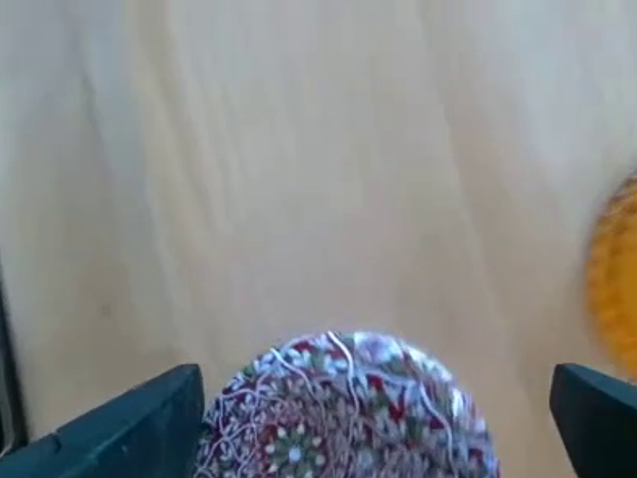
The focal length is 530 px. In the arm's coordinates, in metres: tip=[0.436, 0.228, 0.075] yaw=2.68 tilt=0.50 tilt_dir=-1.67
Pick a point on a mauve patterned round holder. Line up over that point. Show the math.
Mauve patterned round holder: pixel (350, 460)
Where the gripper would land: (388, 381)
Offset right in the image ≈ -0.007 m
Offset up in the image ≈ -0.015 m
Image right, in the arm's axes = (cos(yaw), sin(yaw)) = (cos(2.68), sin(2.68)) = (-0.895, 0.445)
Image up, in the arm's axes = (-sin(yaw), cos(yaw)) = (-0.445, -0.895)
Move = offset right * image right + offset up * image up = -0.007 * (-0.895, 0.445) + (-0.015) * (-0.445, -0.895) = (0.013, 0.010) m
Goal = tip + move = (0.436, 0.228) + (0.013, 0.010) = (0.449, 0.238) m
Length of the move = sqrt(0.013^2 + 0.010^2) = 0.016 m
Lined up before the move (within 0.02 m)? 0.016 < 0.02, so yes
